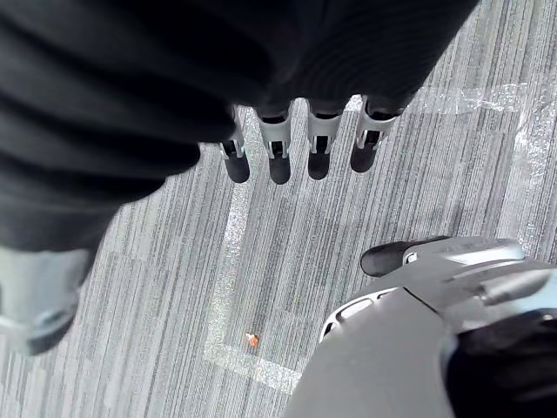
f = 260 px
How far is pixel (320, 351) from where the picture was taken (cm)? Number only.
14.5

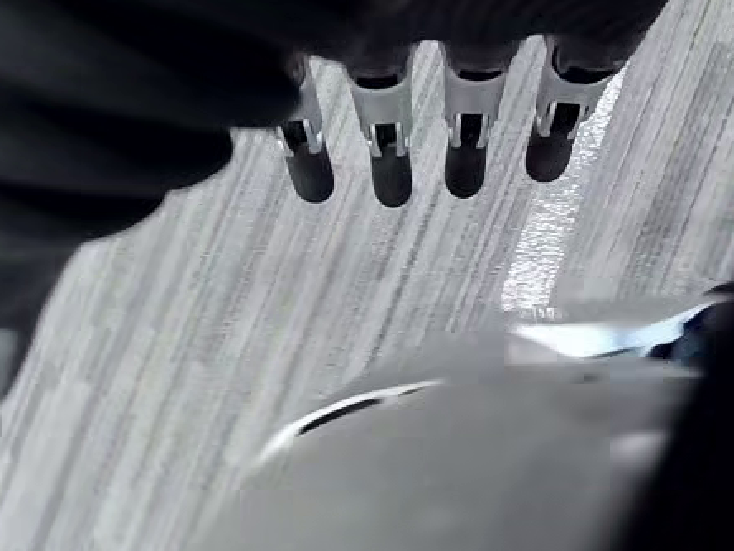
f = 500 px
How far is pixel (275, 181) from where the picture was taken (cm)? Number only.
79.8

